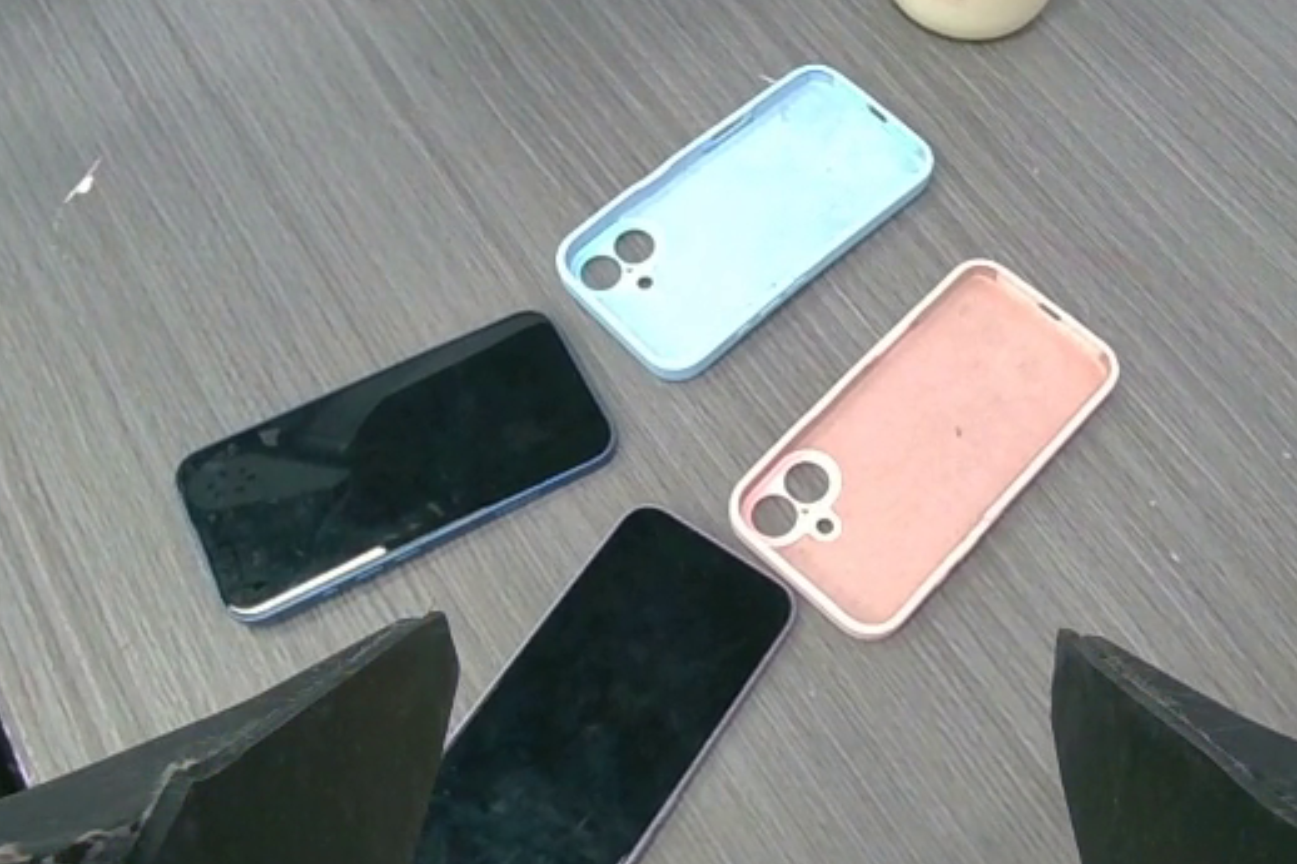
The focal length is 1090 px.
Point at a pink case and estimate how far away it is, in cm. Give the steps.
Location: (927, 444)
Edge pixels: (850, 374), (1003, 515)
Span in pixels = √((1003 - 850)² + (515 - 374)²) = 208 px
Physical span ≈ 7.8 cm
Depth = focal length × physical span / span in pixels = 1090 × 7.8 / 208 = 40.9 cm
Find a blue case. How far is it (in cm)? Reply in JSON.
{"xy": [747, 219], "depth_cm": 43.6}
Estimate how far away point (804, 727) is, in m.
0.36
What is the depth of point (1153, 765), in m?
0.11
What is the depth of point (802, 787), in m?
0.36
